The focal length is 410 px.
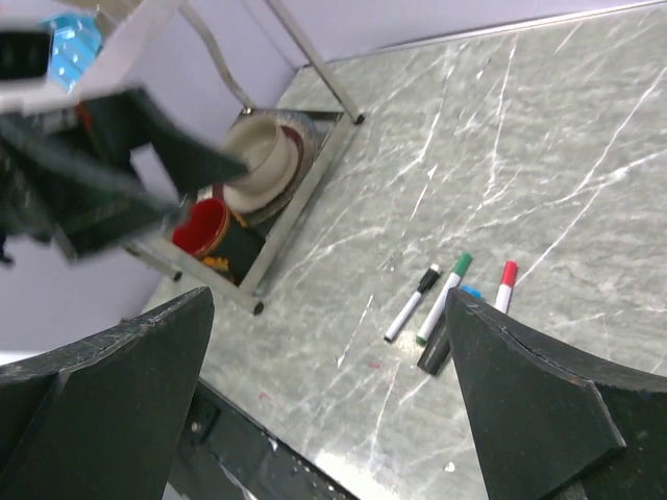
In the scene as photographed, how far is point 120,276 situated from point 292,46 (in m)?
0.648

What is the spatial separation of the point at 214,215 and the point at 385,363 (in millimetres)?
345

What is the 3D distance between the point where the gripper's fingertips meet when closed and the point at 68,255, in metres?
0.201

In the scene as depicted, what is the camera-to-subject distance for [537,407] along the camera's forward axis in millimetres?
79

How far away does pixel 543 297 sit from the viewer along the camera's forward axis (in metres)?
0.427

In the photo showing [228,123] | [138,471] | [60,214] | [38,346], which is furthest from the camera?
[228,123]

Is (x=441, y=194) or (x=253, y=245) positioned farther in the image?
(x=253, y=245)

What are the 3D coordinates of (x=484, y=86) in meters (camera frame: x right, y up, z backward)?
(0.223, 0.251, -0.635)

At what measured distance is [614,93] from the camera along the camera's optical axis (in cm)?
50.8

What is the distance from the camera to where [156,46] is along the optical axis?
802 millimetres

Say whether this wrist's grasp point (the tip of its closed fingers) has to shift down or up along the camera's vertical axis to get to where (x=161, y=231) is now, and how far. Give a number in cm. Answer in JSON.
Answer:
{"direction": "up", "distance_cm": 2.9}

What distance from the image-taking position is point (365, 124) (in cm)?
74.9

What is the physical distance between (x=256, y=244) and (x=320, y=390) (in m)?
0.252

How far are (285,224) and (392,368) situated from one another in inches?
12.06

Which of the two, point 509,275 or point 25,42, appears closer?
point 25,42

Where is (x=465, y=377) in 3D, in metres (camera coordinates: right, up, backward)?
(0.039, -0.040, -0.127)

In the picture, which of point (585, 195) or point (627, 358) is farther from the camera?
point (585, 195)

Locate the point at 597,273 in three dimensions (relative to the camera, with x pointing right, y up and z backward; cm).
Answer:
(26.0, -2.6, -41.1)

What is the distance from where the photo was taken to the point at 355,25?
85.9 centimetres

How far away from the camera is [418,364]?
45.2 cm

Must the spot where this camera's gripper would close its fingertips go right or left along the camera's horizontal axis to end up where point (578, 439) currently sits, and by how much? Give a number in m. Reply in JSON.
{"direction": "right", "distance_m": 0.044}

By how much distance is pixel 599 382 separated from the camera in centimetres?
6.6

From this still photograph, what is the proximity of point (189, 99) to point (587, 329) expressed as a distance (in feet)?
2.733

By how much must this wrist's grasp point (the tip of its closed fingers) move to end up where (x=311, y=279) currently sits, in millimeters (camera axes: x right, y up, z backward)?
(-40, -29, -471)

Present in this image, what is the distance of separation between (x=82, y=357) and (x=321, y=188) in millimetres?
649

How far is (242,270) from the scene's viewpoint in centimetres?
62.9

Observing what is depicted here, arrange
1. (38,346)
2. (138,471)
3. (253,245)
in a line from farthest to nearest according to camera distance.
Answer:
(38,346)
(253,245)
(138,471)
